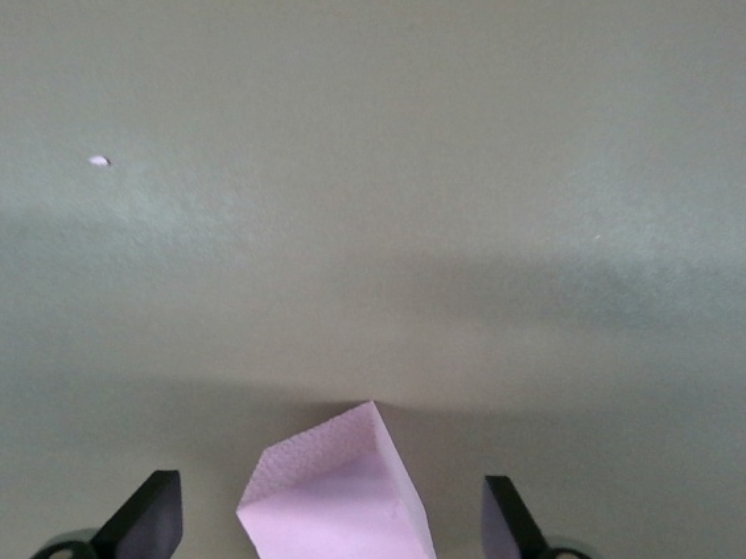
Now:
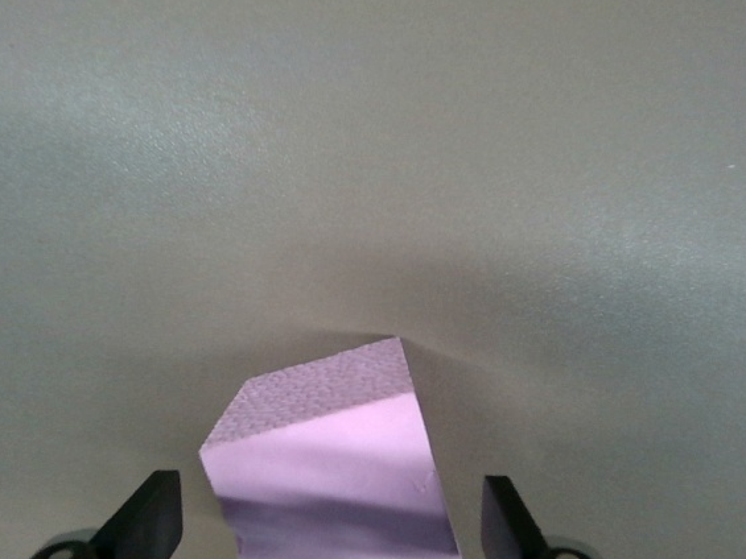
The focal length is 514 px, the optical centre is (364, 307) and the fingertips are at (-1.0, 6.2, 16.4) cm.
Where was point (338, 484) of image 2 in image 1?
[334, 521]
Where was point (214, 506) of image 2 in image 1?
[253, 552]
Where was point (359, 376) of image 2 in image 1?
[343, 439]
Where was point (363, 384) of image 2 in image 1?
[345, 445]
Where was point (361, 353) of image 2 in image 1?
[345, 418]
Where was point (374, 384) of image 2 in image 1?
[352, 445]
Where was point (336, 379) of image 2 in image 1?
[327, 443]
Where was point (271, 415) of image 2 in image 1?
[283, 478]
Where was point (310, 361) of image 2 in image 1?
[309, 429]
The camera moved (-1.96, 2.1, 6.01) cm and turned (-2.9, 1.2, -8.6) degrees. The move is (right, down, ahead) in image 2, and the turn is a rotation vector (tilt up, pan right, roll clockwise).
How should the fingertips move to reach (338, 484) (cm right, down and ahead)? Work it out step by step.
Same point in image 1: (334, 521)
Lens distortion: small
With the camera's turn undone = (334, 521) rotated by (2.9, -1.2, 8.6) degrees = (295, 484)
Disparity in x = 295 - 338 = -43 px
Pixels from centre = 295 - 364 = -69 px
Depth = (focal length * move right - pixels from centre * move ahead) / disparity = (514 * (-1.96) - (-69) * 6.01) / (-43) = (-1007.44 - (-414.69)) / (-43) = -592.75 / (-43) = 13.8 cm
Right of the camera = (x - centre x) * depth / focal length = (338 - 364) * 13.8 / 514 = -0.7 cm
Down from the camera = (y - centre y) * depth / focal length = (484 - 307) * 13.8 / 514 = 4.8 cm
Offset = (right, down, depth) - fingertips = (-0.7, 4.8, 13.8) - (-1.0, 6.2, 16.4) = (0.3, -1.4, -2.6) cm
If I closed now, would that point be between the fingertips? maybe
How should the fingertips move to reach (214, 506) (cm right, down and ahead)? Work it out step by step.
Same point in image 1: (253, 552)
Lens distortion: small
With the camera's turn undone = (253, 552) rotated by (2.9, -1.2, 8.6) degrees = (211, 502)
Disparity in y = 502 - 506 = -4 px, too small to triangulate
Estimated depth ≈ 20.1 cm
Right of the camera = (x - centre x) * depth / focal length = (214 - 364) * 20.1 / 514 = -5.9 cm
Down from the camera = (y - centre y) * depth / focal length = (506 - 307) * 20.1 / 514 = 7.8 cm
Offset = (right, down, depth) - fingertips = (-5.9, 7.8, 20.1) - (-1.0, 6.2, 16.4) = (-4.9, 1.6, 3.7) cm
If I closed now, would that point be between the fingertips? no
